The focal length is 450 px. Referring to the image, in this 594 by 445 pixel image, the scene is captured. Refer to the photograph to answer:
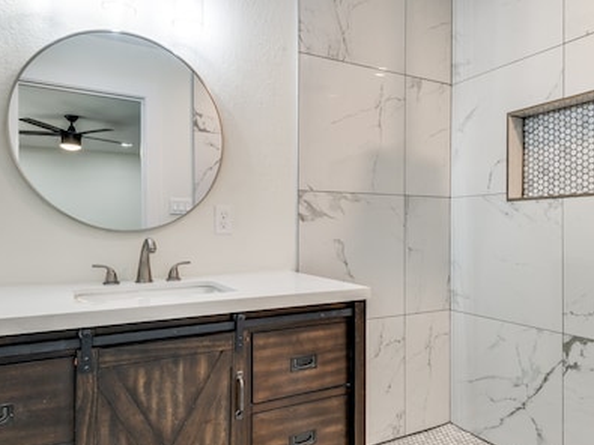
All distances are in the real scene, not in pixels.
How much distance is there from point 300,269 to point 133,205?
2.59 feet

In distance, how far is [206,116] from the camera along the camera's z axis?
1907 mm

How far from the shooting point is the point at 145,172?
1795 millimetres

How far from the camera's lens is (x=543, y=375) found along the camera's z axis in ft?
6.66

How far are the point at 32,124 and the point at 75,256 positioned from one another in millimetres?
485

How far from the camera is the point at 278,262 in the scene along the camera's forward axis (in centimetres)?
207

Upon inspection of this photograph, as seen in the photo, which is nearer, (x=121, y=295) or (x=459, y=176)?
(x=121, y=295)

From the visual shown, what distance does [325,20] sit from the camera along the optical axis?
2196 millimetres

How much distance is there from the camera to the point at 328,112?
7.20ft

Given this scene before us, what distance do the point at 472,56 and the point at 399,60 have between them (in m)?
0.42

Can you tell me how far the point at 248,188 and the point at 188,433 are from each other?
3.49 ft

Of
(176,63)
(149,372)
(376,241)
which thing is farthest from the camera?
(376,241)

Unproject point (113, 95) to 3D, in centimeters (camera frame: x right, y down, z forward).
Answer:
(-70, -48, 176)

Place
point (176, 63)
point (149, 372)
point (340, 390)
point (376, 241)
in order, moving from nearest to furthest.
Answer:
point (149, 372) < point (340, 390) < point (176, 63) < point (376, 241)

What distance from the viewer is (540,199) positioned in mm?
2084

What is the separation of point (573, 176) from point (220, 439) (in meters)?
1.86

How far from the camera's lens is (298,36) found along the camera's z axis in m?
2.13

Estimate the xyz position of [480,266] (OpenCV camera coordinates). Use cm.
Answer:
(98, 24, 238)

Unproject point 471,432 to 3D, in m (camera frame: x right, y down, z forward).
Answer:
(0.95, 1.15, 2.37)

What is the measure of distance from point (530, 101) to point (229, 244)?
5.13 feet

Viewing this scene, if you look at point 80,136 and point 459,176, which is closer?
point 80,136

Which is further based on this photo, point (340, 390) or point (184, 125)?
point (184, 125)

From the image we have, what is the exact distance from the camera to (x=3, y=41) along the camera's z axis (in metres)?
1.58
